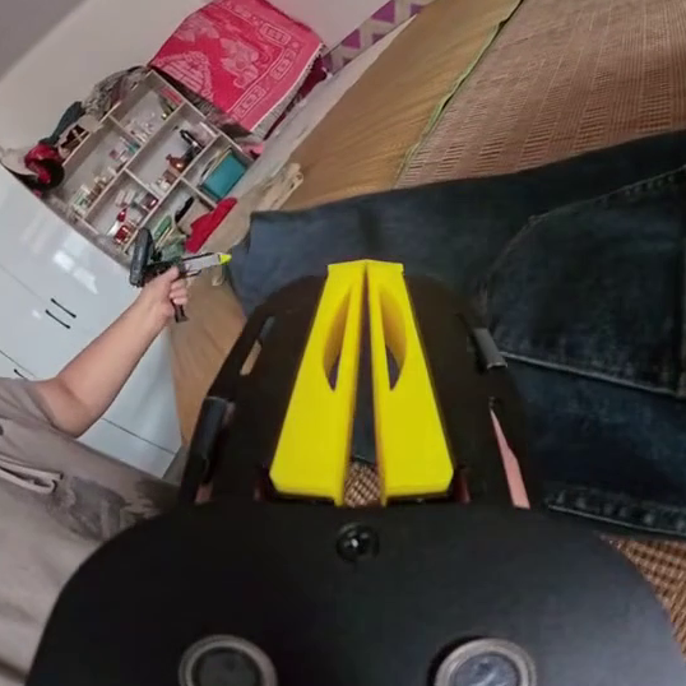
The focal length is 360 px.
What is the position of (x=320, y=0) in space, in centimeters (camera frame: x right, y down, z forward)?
(-19.9, -215.3, 165.2)

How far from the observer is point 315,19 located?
1828mm

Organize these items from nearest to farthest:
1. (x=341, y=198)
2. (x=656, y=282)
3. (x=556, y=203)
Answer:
(x=656, y=282) < (x=556, y=203) < (x=341, y=198)

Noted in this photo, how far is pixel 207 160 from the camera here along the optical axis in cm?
244.9

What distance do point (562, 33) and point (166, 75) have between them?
2596 millimetres

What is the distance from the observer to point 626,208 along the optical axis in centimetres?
18.8

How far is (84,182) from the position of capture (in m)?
2.156

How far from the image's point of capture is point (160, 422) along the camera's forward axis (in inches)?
89.31

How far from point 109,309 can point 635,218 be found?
2407mm

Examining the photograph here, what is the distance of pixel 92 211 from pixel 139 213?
14.08 inches

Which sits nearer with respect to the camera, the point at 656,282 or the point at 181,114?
the point at 656,282

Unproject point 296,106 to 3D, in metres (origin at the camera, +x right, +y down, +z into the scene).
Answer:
(-0.365, -1.648, 2.211)

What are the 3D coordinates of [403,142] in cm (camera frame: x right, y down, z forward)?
(10.2, -34.4, 55.8)

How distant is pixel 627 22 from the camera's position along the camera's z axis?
0.262 m

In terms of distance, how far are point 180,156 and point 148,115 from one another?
41.5 centimetres

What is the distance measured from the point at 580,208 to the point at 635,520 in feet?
0.699

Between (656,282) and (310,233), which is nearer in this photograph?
(656,282)

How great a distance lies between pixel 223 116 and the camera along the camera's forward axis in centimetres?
212.5

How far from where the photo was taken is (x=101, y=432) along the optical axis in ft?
6.779

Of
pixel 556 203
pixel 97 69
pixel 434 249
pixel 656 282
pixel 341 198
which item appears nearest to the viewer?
pixel 656 282

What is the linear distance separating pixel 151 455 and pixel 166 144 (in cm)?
220.5

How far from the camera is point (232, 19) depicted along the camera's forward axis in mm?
1817
